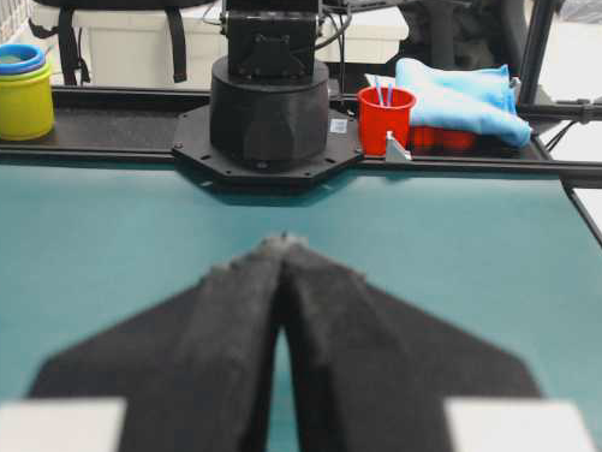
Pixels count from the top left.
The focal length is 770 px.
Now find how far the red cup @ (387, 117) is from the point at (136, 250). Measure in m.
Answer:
0.31 m
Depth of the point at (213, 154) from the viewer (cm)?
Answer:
79 cm
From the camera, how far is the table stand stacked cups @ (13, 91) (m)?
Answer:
0.82 m
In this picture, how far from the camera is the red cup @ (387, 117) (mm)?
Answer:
824 mm
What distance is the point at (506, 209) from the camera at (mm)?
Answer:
774 mm
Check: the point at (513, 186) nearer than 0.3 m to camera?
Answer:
No
